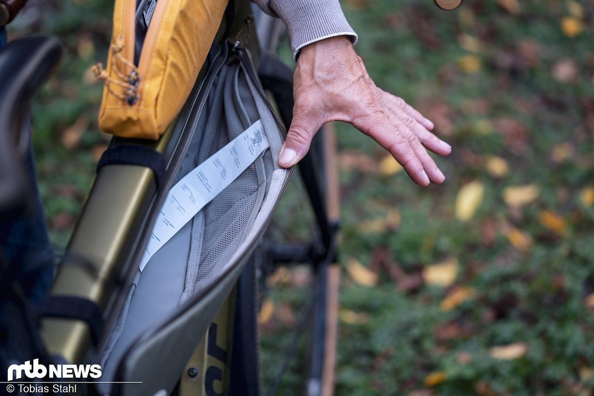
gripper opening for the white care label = 0.030 meters
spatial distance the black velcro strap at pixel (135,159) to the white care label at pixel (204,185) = 0.074 meters
